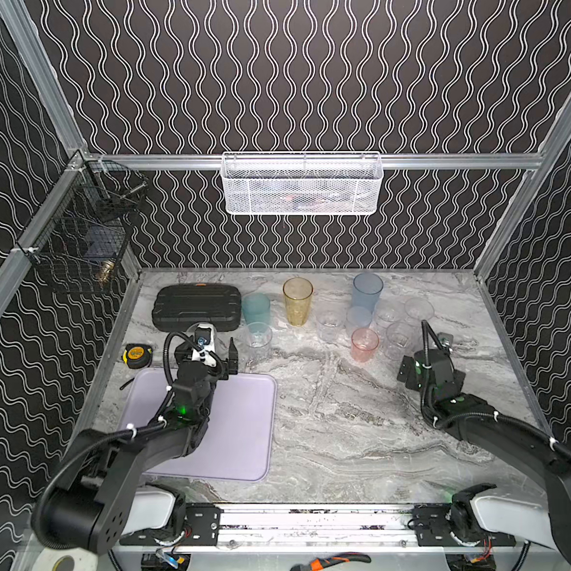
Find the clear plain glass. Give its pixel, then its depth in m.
(331, 319), 1.075 m
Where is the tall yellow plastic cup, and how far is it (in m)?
(297, 293), 0.996 m
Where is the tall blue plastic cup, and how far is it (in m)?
(367, 287), 0.994 m
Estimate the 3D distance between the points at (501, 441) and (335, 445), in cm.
40.2
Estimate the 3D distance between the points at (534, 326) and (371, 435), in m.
0.542
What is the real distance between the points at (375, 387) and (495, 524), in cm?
40.4
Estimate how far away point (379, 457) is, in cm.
85.3
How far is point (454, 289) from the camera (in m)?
1.180
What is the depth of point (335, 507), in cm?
79.8
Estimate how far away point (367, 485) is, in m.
0.812
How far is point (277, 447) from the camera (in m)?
0.864
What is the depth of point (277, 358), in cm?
102.3
